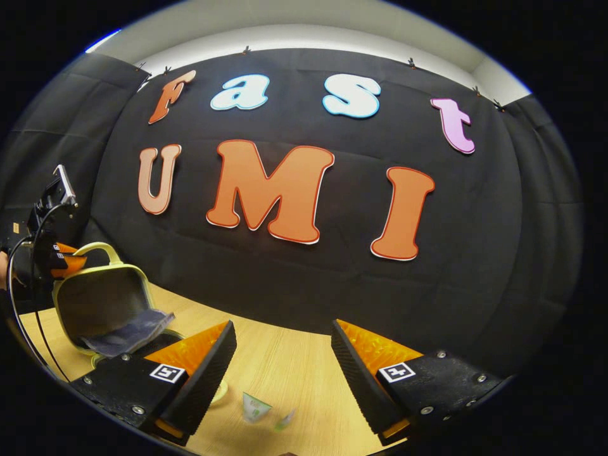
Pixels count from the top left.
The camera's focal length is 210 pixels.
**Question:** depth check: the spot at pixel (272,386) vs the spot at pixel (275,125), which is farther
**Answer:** The spot at pixel (275,125).

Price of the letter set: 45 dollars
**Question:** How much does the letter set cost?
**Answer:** 45 dollars

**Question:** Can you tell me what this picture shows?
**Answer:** A fisheye view past two black and orange gripper fingers shows a light wooden table with a green-rimmed container and a few small items, in front of a black backdrop with large colourful letters.

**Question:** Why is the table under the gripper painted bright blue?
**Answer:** It isn't blue; the table has a light wood surface.

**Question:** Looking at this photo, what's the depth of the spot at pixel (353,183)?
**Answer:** 51.3 cm.

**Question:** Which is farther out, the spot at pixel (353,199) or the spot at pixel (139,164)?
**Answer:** The spot at pixel (139,164).

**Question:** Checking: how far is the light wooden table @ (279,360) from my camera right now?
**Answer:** 44.8 cm.

